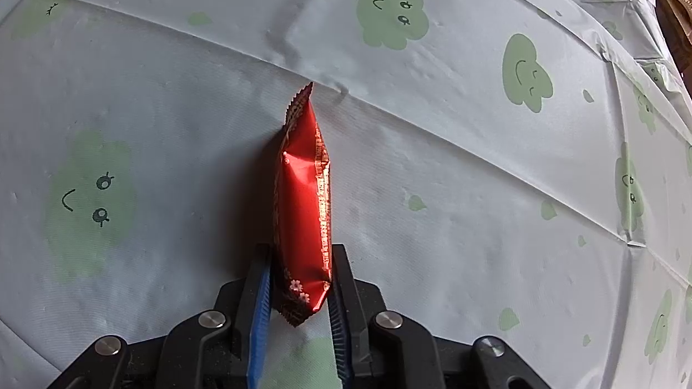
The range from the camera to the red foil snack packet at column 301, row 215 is 4.2 in.
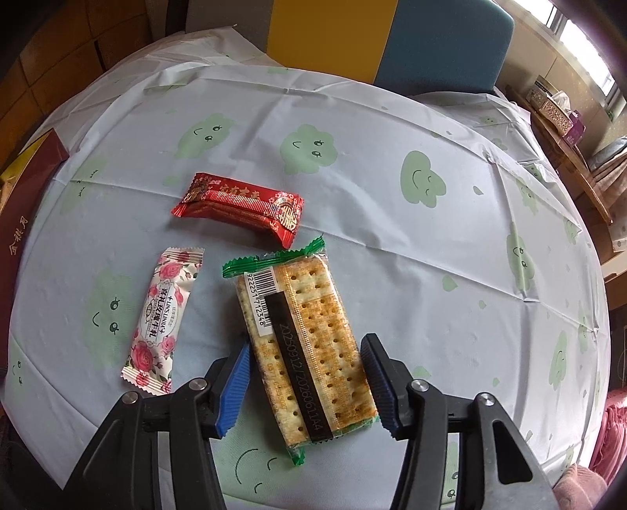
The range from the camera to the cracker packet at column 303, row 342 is 4.1 in.
